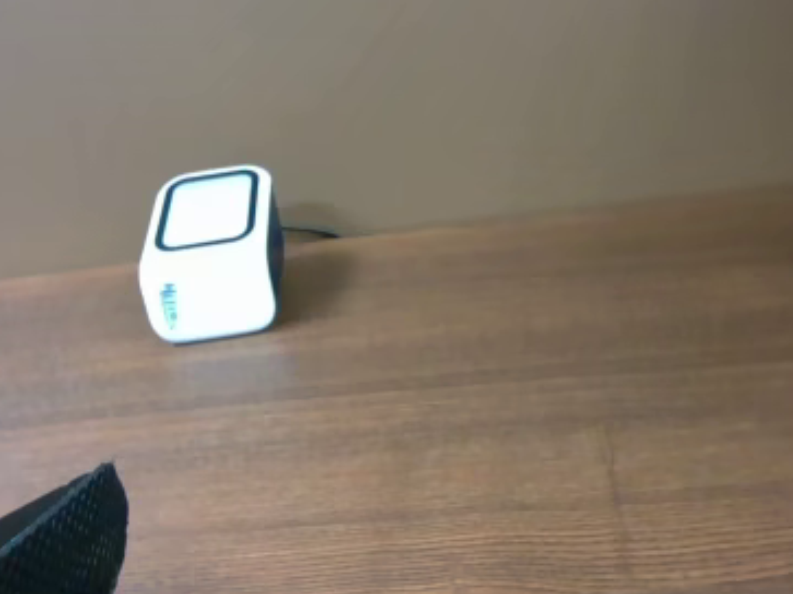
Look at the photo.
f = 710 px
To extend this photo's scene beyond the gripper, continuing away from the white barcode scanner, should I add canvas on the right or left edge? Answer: Right.
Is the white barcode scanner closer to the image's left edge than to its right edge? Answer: Yes.
